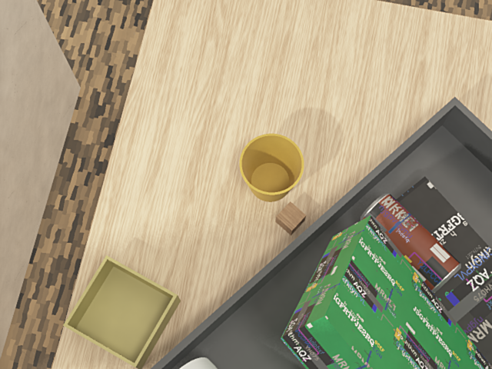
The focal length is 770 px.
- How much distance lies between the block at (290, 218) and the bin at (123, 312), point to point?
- About 0.255 m.
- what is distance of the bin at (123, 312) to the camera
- About 1.017 m.
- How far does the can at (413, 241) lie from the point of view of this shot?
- About 0.961 m.
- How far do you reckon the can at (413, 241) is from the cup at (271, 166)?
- About 0.230 m.
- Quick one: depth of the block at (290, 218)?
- About 1.027 m.
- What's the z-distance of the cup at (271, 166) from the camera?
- About 1.076 m.
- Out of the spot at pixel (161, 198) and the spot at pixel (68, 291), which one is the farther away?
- The spot at pixel (68, 291).
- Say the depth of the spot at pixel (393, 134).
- About 1.093 m.
